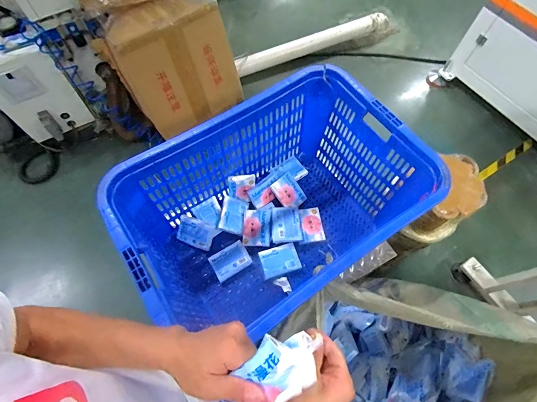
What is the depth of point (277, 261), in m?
0.95
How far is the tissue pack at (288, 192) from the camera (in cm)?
104.3
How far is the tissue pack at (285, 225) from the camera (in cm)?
99.5
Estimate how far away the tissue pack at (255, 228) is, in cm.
99.3
